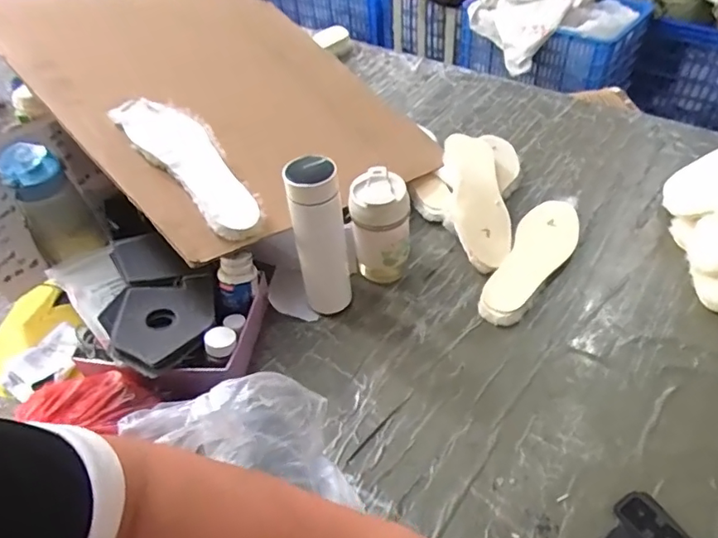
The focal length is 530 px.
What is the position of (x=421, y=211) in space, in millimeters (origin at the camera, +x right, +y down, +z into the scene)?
(105, -95, 873)

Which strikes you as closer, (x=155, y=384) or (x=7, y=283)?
(x=155, y=384)

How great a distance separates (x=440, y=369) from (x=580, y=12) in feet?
5.310

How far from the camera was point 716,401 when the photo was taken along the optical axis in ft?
2.009

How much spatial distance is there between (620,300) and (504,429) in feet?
0.878

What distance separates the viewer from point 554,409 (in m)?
0.631

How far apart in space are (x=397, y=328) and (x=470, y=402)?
0.151 metres

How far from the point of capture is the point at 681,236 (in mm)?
772

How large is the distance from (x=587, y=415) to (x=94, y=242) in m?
0.669

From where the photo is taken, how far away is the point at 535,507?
0.556 m

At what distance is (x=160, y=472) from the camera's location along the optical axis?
1.162 ft

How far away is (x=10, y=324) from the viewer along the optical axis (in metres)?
0.774

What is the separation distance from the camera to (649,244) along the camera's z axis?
31.58 inches

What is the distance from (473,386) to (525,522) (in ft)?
0.555

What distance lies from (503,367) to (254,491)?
0.408 meters

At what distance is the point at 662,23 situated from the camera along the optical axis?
185.5 centimetres

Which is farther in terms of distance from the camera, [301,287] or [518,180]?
[518,180]

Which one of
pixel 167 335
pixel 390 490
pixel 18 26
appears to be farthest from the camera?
pixel 18 26

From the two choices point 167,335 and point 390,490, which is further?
point 167,335

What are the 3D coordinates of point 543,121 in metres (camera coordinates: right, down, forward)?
(0.374, -0.299, 1.054)

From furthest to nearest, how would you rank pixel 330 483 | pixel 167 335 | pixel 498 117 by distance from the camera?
pixel 498 117
pixel 167 335
pixel 330 483

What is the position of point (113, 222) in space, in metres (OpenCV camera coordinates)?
(-0.375, -0.072, 0.837)

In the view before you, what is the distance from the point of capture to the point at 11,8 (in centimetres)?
73.4
